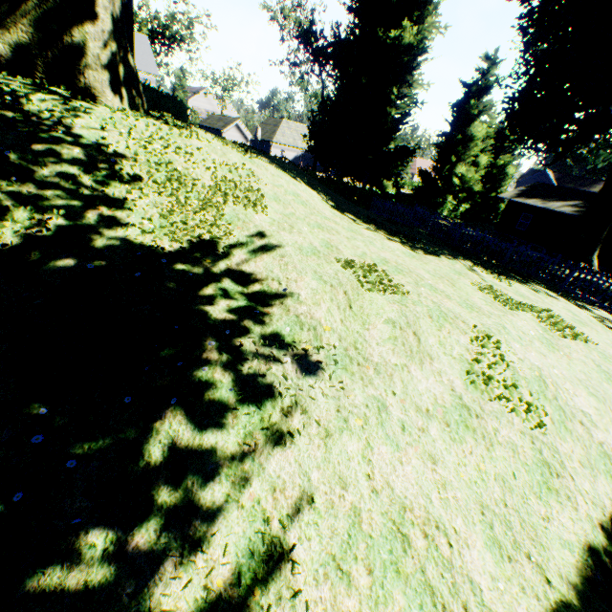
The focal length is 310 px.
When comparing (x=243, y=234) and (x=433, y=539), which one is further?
(x=243, y=234)

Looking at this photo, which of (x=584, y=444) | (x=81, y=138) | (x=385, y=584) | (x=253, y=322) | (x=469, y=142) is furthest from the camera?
(x=469, y=142)

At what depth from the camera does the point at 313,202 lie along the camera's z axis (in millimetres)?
10641

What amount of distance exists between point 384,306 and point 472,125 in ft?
125

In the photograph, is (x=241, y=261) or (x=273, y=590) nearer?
(x=273, y=590)

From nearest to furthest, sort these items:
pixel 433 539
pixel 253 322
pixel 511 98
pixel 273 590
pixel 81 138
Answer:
pixel 273 590 < pixel 433 539 < pixel 253 322 < pixel 81 138 < pixel 511 98

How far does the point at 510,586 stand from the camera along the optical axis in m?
3.55

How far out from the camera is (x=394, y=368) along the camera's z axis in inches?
187

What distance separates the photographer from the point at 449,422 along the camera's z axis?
4.50m

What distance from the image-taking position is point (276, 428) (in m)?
3.69

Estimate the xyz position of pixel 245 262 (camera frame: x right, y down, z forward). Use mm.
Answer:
(-1174, -841, 5914)

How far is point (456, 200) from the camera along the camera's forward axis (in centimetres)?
3828

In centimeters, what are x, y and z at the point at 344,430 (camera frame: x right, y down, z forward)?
(48, 156, 382)

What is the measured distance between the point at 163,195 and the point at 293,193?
453 cm

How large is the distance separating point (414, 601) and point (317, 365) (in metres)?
2.68

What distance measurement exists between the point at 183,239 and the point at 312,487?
469cm

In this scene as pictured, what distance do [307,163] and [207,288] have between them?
6647cm

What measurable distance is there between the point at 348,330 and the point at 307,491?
255cm

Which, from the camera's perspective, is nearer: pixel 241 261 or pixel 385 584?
pixel 385 584

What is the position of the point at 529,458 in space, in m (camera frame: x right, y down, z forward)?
(3.40, 2.32, 4.66)

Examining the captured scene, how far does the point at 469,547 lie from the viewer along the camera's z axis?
3639mm

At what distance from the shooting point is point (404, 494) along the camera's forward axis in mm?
3688

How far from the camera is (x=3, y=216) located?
479 cm
